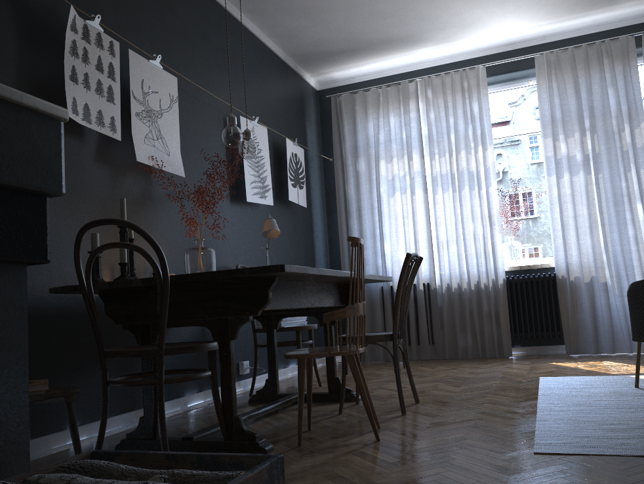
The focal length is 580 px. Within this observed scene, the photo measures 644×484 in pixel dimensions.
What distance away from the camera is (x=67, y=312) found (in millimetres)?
2769

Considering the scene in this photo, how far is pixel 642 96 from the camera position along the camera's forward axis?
5.45 m

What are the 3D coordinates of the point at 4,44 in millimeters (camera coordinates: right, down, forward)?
(-1408, -872, 2604)

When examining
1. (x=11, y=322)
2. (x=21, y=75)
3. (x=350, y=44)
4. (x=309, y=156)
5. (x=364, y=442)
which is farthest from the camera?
(x=309, y=156)

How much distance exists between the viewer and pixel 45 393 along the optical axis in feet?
6.92

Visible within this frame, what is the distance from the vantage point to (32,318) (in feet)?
8.46

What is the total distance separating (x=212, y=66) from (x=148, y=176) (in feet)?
4.13

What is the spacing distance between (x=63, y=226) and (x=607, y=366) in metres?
3.72

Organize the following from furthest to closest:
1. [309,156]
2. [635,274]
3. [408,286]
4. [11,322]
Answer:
[309,156]
[635,274]
[408,286]
[11,322]

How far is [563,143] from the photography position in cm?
531

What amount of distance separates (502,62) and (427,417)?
3956 mm

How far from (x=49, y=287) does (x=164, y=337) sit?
93 cm

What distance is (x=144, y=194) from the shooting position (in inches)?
134

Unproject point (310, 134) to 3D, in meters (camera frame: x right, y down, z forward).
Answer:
(-0.12, -1.12, 6.09)

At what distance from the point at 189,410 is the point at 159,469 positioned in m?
2.73

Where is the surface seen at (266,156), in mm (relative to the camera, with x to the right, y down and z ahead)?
(-456, -702, 4811)

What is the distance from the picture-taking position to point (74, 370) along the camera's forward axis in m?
2.77

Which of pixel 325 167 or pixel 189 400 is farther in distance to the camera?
pixel 325 167

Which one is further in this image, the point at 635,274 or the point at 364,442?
the point at 635,274

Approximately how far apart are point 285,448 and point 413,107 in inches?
169

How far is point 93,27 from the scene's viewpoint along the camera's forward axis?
3.02 meters

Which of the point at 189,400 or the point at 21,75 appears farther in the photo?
the point at 189,400

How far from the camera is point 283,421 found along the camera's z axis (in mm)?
2940
